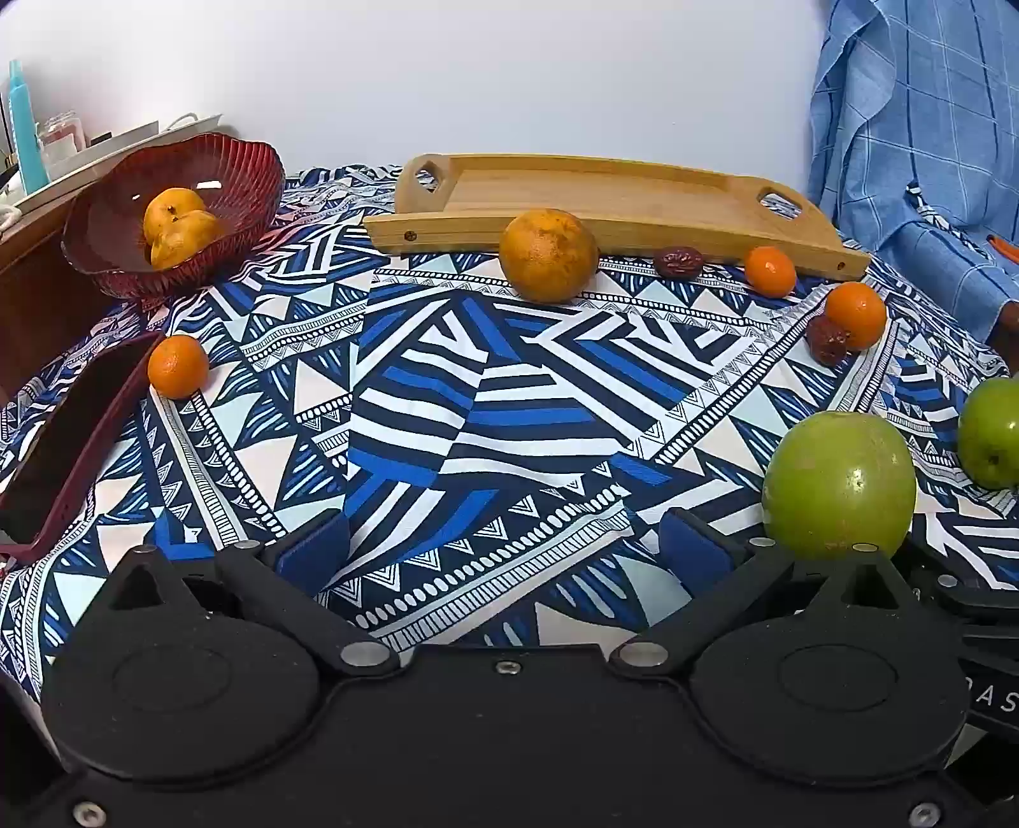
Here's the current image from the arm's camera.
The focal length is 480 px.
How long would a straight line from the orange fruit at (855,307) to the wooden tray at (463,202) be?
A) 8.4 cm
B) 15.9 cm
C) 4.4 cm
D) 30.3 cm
D
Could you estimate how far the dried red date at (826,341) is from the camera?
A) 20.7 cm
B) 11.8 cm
A
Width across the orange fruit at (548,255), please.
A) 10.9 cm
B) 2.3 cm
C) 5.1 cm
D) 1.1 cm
C
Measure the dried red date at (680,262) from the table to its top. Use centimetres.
1.8 cm
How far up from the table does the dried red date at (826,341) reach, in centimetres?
1.7 cm
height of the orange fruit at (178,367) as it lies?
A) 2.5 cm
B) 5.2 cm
A
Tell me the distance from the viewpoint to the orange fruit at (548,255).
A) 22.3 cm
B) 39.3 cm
A
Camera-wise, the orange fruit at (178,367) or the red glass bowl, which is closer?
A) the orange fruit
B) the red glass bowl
A
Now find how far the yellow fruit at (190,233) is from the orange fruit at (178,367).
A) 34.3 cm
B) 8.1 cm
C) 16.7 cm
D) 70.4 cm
C
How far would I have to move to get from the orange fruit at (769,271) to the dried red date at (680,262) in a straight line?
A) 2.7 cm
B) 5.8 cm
B
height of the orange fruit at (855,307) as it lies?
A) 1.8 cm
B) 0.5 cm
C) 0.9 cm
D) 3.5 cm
D
